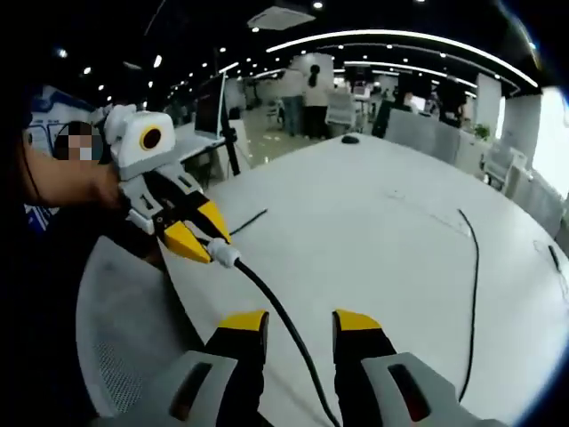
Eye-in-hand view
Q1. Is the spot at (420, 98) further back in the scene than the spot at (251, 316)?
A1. Yes

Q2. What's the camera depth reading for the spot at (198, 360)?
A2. Around 0.051 metres

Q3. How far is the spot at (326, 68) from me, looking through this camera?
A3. Around 4.022 metres

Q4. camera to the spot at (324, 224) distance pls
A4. Around 0.427 metres

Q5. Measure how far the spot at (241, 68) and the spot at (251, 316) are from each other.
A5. Around 6.110 metres

